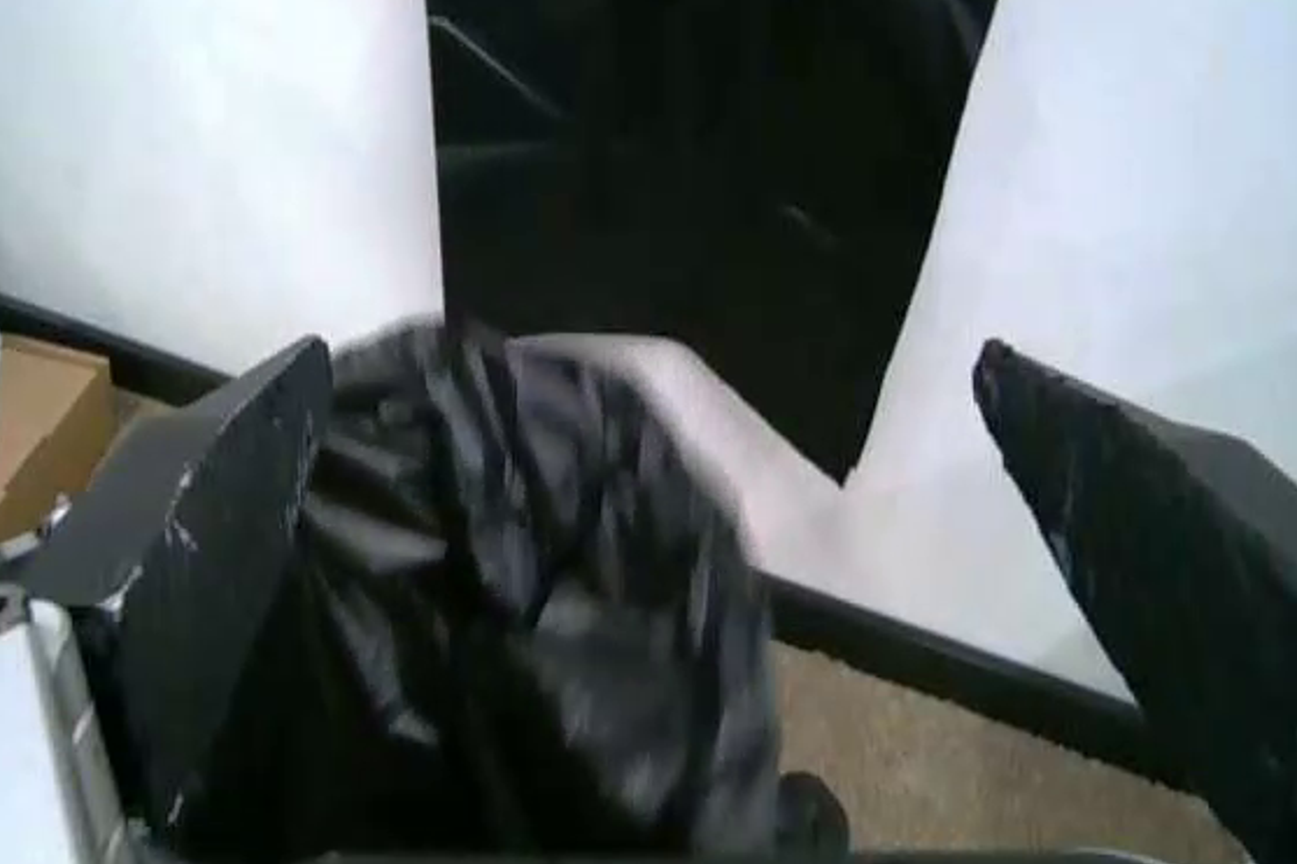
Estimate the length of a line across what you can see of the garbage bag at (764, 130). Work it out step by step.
Real size ≈ 28.3 cm
Endpoints: (436, 130), (955, 130)
Size in the image = 955 - 436 = 519 px
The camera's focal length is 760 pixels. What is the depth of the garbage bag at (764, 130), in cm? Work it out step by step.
Distance from the camera = focal length * real size / size in the image = 760 * 28.3 / 519 = 41.4 cm
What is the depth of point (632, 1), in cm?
42.0
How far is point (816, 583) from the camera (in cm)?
60.6
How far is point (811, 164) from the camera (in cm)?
40.9
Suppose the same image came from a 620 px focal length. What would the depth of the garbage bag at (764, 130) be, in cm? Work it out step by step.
Distance from the camera = focal length * real size / size in the image = 620 * 28.3 / 519 = 33.8 cm
